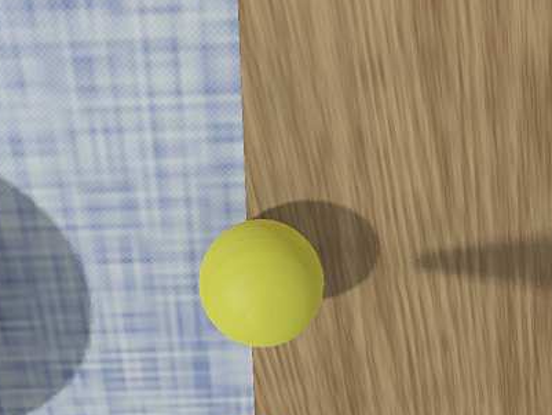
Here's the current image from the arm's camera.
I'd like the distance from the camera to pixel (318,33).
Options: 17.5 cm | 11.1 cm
17.5 cm
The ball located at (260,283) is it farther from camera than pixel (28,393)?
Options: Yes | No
No
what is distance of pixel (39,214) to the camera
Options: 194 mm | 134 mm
194 mm
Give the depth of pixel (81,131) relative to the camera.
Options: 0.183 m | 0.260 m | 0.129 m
0.183 m
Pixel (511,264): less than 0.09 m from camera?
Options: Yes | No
No
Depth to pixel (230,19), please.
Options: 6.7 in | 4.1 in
6.7 in
